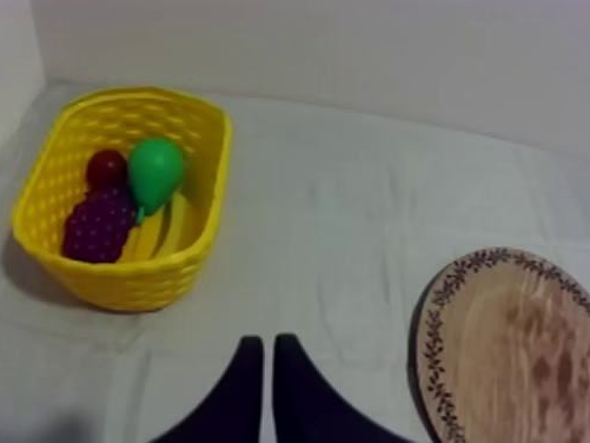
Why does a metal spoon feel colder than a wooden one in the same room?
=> Metal conducts heat away from your hand faster than wood does.
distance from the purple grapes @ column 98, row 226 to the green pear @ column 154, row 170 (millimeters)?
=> 84 millimetres.
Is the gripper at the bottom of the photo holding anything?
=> No, it looks empty
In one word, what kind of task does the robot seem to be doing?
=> Sorting
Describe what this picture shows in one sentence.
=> A dark gripper is over a pale surface with a yellow basket of toy-like fruit on the left and a round, brownish plate-like object with a patterned rim on the right.
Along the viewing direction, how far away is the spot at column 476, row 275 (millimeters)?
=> 514 millimetres.
